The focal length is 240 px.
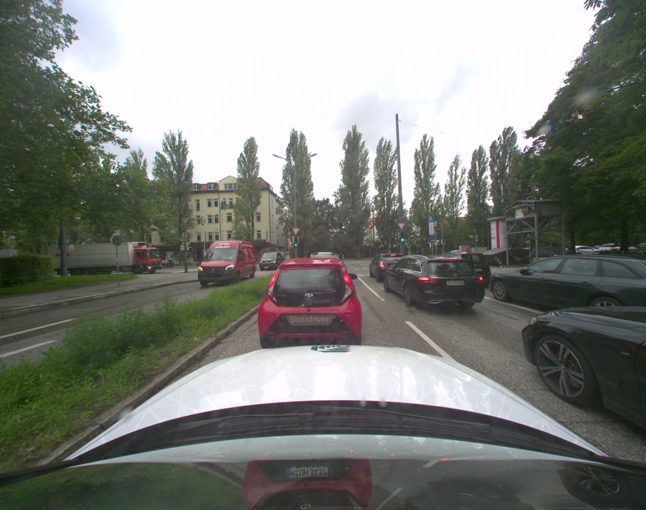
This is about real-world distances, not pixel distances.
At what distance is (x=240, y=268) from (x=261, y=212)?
4865cm

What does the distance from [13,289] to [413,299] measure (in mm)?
18903

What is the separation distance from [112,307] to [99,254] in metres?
26.2

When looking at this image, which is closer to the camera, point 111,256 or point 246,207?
point 111,256

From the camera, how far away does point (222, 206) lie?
59.6m

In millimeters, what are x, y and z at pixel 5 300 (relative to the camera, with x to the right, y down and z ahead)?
(-13039, 1864, 9785)

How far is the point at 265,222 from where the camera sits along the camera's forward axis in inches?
2357

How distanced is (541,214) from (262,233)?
53.8 meters

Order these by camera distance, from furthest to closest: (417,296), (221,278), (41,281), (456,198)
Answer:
(456,198) > (41,281) > (221,278) > (417,296)

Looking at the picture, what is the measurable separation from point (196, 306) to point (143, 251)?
2849 cm

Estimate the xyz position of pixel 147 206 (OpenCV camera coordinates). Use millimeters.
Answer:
(-10348, -2670, 13925)

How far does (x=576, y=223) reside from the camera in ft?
74.9

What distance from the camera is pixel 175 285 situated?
14.7 m

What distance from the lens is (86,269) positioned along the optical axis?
2804cm

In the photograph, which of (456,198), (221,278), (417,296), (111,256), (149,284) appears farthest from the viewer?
(456,198)

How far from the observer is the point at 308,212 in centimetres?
5181

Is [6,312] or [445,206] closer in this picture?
[6,312]

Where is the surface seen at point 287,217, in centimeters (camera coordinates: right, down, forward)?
(-947, -838, 5674)

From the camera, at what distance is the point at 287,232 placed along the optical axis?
56689 millimetres

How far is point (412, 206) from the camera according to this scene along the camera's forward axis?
192ft

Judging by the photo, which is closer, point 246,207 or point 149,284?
point 149,284

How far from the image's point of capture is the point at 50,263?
17373mm

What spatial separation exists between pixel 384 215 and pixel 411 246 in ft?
34.8
